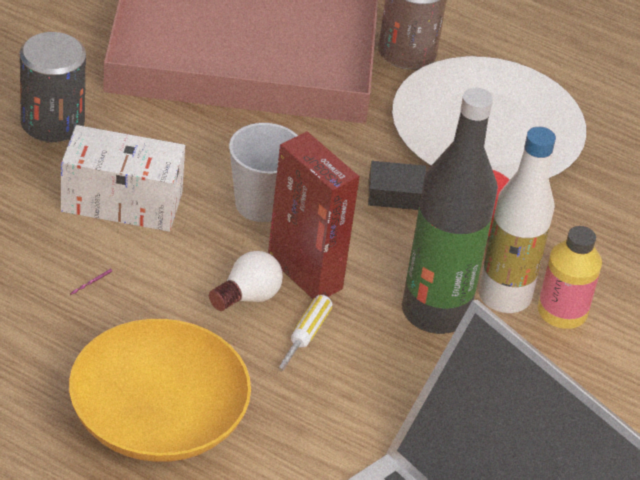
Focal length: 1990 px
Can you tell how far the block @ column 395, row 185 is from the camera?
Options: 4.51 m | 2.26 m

2.26 m

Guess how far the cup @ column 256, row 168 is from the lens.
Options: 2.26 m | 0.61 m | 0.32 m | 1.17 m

2.26 m

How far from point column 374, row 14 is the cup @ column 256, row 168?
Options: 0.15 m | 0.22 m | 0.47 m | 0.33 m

0.33 m

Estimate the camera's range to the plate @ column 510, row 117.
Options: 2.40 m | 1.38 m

2.40 m

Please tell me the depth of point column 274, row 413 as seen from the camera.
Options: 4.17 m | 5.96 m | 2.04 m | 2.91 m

2.04 m

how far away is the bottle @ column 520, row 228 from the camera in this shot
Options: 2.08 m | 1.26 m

2.08 m

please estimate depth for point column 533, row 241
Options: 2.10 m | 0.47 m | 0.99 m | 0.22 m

2.10 m

